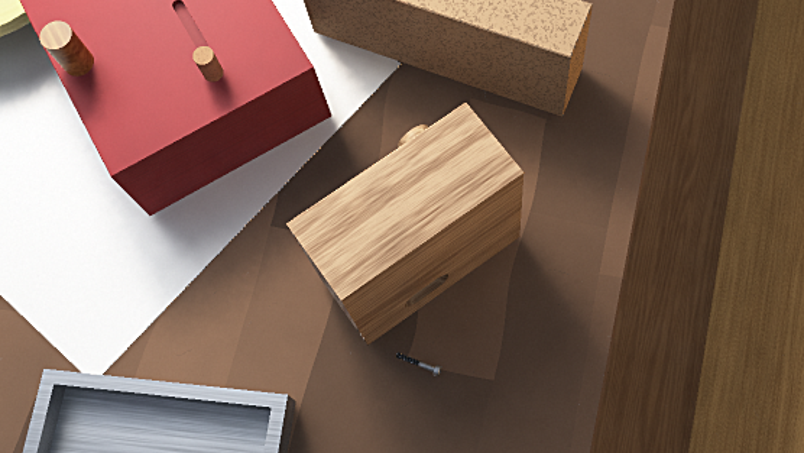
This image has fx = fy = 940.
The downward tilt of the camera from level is 69°.
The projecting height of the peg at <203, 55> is 0.02 m.
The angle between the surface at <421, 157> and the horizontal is 0°.
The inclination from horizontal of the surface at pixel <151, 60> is 0°.
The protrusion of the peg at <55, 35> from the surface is 0.03 m.
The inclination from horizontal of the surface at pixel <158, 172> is 90°.
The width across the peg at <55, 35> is 0.02 m.
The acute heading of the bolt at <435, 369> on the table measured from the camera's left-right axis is 23°.
